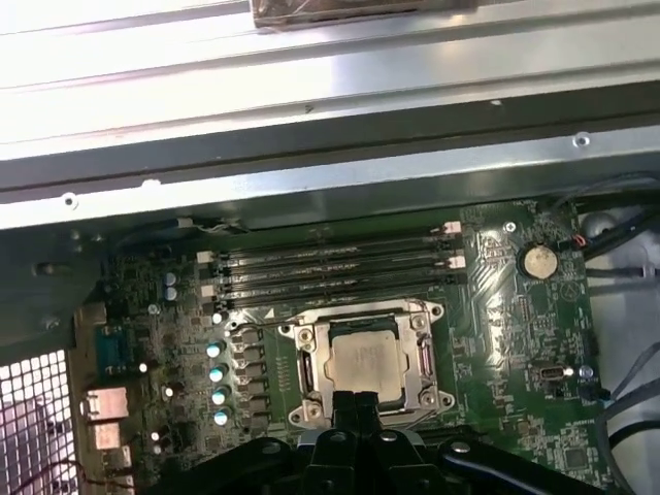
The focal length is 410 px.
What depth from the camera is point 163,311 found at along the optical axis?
25.8 cm

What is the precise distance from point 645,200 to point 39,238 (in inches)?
13.58

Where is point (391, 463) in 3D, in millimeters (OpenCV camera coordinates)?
(16, 53, 102)

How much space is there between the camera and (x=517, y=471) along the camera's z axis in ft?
0.32

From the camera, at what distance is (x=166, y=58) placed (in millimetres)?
289

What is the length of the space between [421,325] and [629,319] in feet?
0.47

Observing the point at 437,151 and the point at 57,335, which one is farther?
the point at 57,335

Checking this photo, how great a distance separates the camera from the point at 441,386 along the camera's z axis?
0.25 metres

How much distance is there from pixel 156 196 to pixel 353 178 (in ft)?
0.17

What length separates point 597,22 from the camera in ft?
0.92

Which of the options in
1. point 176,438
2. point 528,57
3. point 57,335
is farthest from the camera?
point 528,57

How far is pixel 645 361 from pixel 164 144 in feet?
0.99

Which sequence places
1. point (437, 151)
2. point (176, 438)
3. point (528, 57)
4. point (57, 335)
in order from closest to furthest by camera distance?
point (437, 151), point (57, 335), point (176, 438), point (528, 57)

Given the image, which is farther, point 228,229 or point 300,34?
point 300,34

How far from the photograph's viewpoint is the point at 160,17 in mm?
290

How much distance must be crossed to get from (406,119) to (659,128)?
67 millimetres

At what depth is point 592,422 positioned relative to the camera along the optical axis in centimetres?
24.9

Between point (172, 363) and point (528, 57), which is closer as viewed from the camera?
point (172, 363)

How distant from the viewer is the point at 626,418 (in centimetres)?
26.0

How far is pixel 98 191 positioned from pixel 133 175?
1.1 cm

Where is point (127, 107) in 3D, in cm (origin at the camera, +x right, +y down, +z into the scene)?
(-14.2, -10.3, 28.8)

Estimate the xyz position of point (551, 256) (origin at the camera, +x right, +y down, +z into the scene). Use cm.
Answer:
(13.6, 0.3, 24.7)

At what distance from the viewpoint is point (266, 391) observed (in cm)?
25.4
